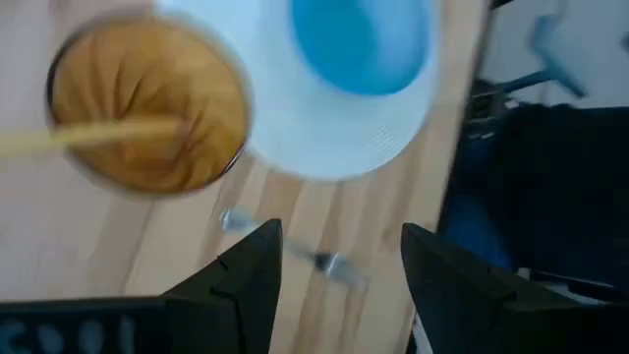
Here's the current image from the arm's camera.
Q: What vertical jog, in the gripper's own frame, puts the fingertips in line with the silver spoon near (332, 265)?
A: 0.174 m down
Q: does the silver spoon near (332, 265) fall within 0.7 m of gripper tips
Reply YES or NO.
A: YES
